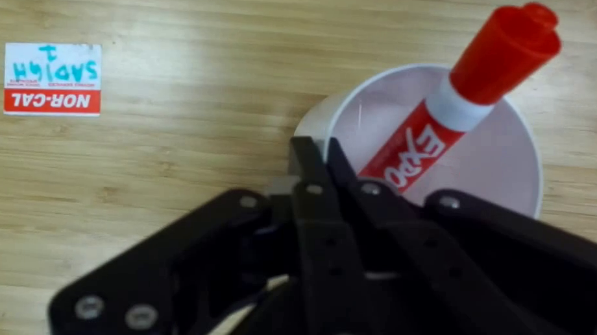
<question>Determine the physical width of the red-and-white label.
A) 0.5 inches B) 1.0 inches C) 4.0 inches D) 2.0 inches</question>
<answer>D)</answer>
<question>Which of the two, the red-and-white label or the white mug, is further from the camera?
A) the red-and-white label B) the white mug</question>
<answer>A)</answer>
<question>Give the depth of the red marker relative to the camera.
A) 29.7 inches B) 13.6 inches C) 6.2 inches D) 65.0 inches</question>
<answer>C)</answer>
